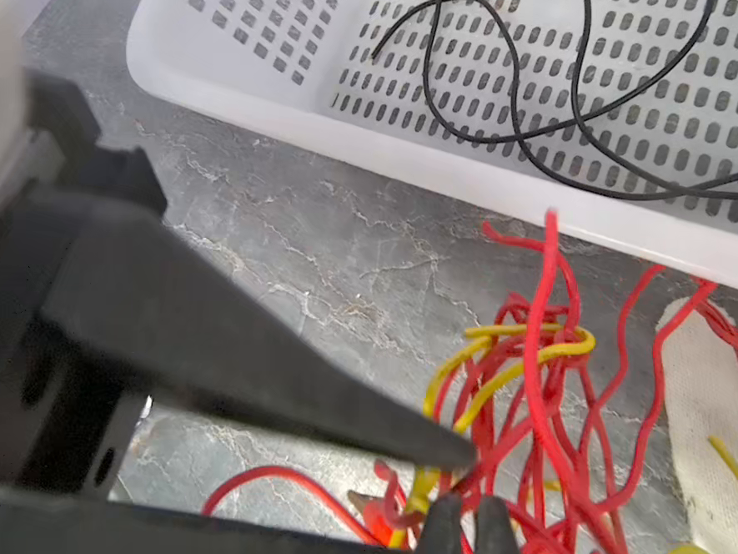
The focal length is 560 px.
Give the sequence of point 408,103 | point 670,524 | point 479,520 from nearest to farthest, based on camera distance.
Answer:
point 479,520 → point 670,524 → point 408,103

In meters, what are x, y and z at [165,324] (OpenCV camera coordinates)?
(-0.031, 0.006, 0.097)

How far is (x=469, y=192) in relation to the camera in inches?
7.23

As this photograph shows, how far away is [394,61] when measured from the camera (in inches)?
13.18

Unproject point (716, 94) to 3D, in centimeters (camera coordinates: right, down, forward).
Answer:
(16.6, -8.1, 23.7)

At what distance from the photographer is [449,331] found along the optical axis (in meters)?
0.287

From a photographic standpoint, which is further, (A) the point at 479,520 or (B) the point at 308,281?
(B) the point at 308,281

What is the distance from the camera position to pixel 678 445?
0.220 m

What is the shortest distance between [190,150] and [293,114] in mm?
208

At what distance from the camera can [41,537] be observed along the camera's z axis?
0.087 meters

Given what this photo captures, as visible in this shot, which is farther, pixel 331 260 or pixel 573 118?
pixel 331 260

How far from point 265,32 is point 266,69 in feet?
0.066

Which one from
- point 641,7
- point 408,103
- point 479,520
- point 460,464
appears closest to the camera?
point 479,520

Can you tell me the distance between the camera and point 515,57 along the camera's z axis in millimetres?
286

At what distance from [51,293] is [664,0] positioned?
292 millimetres

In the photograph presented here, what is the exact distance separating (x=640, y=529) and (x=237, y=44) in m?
0.298

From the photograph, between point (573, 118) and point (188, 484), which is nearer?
point (573, 118)

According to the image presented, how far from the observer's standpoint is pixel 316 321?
0.328 metres

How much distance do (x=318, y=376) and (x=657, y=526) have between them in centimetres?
18.9

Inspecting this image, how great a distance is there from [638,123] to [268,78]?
0.687 ft

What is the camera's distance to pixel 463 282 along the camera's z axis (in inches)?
11.39

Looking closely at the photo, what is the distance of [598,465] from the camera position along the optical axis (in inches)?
9.41

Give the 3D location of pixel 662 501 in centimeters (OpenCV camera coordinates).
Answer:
(12.1, 8.5, 22.3)
